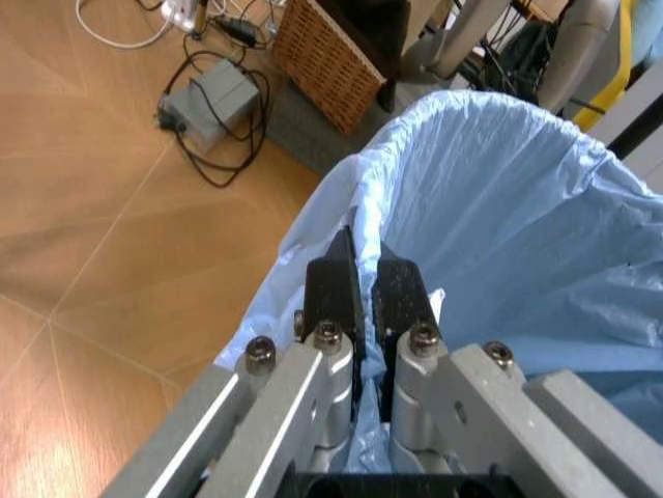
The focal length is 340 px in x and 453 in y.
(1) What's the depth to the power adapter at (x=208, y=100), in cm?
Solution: Around 88.8 cm.
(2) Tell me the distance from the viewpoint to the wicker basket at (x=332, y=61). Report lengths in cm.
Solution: Around 89.9 cm.
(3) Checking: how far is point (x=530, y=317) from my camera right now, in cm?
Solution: Around 24.0 cm.
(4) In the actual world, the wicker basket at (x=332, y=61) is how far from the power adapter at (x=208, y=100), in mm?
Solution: Around 338 mm.
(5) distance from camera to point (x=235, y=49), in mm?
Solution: Around 1116 mm.
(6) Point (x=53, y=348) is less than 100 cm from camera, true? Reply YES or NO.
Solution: YES.
